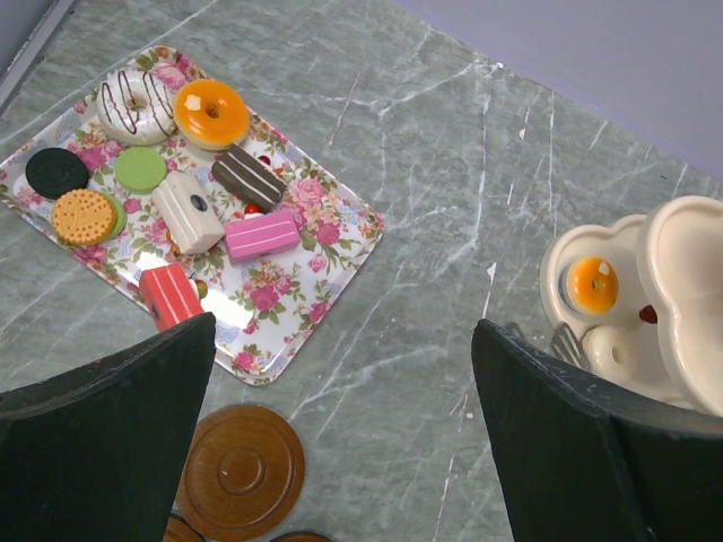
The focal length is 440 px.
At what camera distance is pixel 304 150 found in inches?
18.51

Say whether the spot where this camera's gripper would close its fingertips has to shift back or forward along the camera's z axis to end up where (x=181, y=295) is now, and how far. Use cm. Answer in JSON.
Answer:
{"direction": "forward", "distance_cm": 21.9}

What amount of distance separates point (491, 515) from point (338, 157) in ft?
1.325

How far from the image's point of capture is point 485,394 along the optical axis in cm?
13.2

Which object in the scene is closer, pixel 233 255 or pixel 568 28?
pixel 233 255

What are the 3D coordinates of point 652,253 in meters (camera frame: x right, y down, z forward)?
(0.267, -0.019, 0.400)

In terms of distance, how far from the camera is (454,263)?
1.622ft

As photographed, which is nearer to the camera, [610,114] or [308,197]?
[308,197]

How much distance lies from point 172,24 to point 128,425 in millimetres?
490

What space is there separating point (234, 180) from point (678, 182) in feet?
2.042

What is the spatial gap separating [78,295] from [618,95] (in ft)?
2.216

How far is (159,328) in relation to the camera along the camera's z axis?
365mm

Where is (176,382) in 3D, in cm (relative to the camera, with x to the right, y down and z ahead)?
(-5.0, 2.9, 11.9)

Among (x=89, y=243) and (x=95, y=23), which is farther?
(x=95, y=23)

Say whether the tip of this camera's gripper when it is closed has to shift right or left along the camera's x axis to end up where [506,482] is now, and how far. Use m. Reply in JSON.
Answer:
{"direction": "right", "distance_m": 0.044}

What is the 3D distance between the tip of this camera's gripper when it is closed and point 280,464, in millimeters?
288

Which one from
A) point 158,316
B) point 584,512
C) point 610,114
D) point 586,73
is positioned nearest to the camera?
point 584,512

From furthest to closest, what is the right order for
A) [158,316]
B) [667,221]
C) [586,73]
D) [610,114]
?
[610,114] > [586,73] > [667,221] > [158,316]

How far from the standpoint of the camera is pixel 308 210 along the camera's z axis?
0.454 metres

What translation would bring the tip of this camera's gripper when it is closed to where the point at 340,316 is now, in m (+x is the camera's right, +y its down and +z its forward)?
(-0.013, 0.025, 0.293)

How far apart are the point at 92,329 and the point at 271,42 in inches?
13.80

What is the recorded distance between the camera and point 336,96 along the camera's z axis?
19.55 inches

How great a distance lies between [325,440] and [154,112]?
13.41 inches

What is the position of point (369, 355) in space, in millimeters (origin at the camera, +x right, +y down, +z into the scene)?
(10, 81, 442)

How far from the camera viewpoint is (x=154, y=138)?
0.406 m

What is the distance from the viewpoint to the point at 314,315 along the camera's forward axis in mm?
427

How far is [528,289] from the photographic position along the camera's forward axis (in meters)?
0.515
